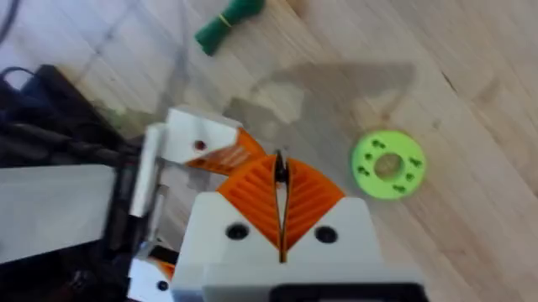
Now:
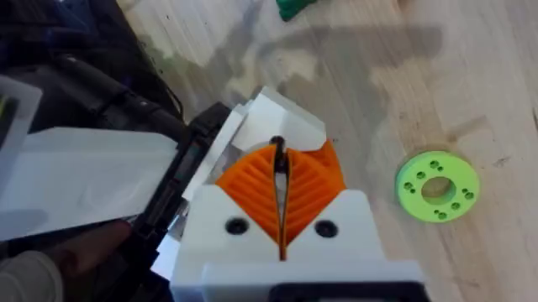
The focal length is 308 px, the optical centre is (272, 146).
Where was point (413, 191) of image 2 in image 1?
[367, 173]
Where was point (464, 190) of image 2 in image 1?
[411, 160]
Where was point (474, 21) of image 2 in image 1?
[366, 13]
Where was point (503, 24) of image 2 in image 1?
[391, 9]
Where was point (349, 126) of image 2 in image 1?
[293, 130]
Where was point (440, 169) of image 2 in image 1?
[382, 146]
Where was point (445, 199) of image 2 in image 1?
[398, 173]
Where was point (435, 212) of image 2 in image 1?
[394, 188]
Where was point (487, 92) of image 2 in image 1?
[399, 68]
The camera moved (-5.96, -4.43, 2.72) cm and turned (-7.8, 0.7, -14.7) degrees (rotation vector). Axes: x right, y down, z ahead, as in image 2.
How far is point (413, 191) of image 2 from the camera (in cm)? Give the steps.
Match in image 1: (367, 173)
Lens distortion: small
Corrected for the turn = (367, 173) rotated by (7.8, -0.7, 14.7) degrees = (358, 154)
Shift in x = 358 − 413 = -55 px
Pixels from centre = 358 − 272 = 86 px
Depth = (focal length × move right − pixels from centre × move ahead) / shift = (308 × (-5.96) − 86 × 2.72) / (-55) = (-1835.68 − 233.92) / (-55) = -2069.6 / (-55) = 37.6 cm
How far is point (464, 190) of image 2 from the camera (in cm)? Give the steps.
Match in image 1: (411, 160)
Lens distortion: small
Corrected for the turn = (411, 160) rotated by (7.8, -0.7, 14.7) degrees = (403, 153)
Shift in x = 403 − 464 = -61 px
Pixels from centre = 403 − 272 = 131 px
Depth = (focal length × move right − pixels from centre × move ahead) / shift = (308 × (-5.96) − 131 × 2.72) / (-61) = (-1835.68 − 356.32) / (-61) = -2192 / (-61) = 35.9 cm
